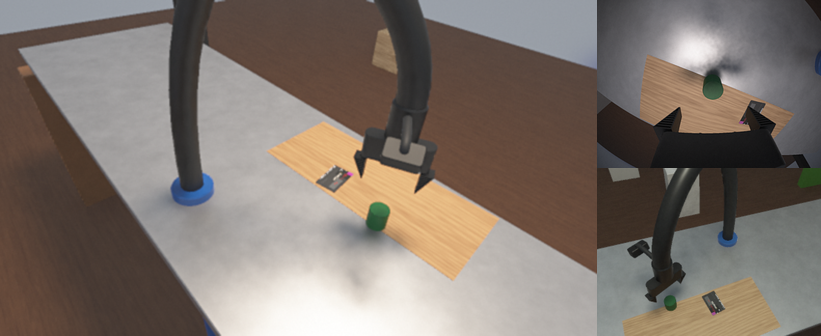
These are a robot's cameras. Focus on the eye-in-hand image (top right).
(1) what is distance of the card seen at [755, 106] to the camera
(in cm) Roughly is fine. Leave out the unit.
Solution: 28
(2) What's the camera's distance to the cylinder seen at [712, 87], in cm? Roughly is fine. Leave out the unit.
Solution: 21
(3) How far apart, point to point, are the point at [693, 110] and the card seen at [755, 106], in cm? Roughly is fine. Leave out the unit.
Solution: 17
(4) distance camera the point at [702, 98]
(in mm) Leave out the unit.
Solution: 270
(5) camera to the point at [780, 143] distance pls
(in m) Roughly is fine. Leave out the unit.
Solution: 0.37
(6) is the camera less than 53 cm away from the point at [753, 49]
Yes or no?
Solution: Yes.
